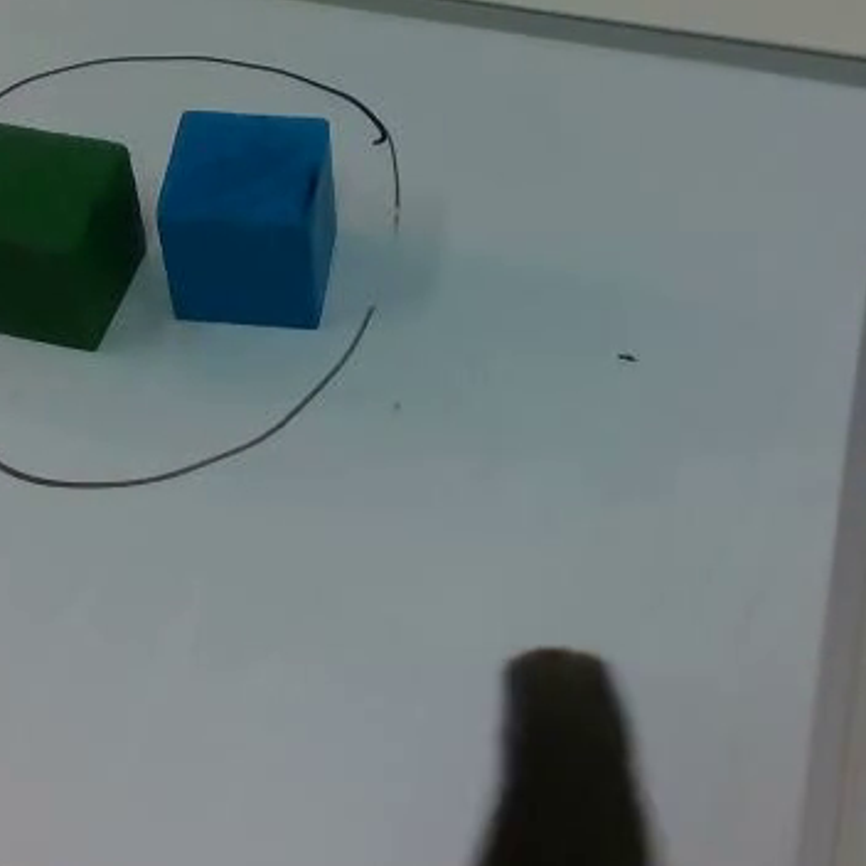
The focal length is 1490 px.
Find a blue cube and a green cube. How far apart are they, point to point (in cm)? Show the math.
Blue cube: pixel (249, 217), depth: about 45.3 cm
Green cube: pixel (40, 232), depth: about 45.8 cm
Difference across the image: about 6.4 cm
Depth difference = 45.8 - 45.3 = 0.5 cm
Distance = sqrt(difference across the image^2 + depth difference^2) = sqrt(6.4^2 + 0.5^2) = 6.4 cm
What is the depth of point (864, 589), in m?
0.421
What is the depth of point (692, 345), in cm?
48.0
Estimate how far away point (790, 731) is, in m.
0.393
